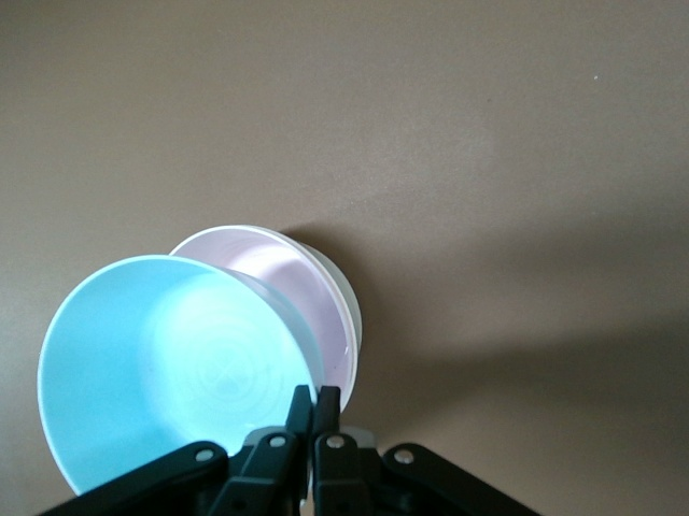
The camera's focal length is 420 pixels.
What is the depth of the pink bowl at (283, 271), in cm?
24.0
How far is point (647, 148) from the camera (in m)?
0.187
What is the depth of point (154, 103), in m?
0.277
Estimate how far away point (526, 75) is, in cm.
20.1
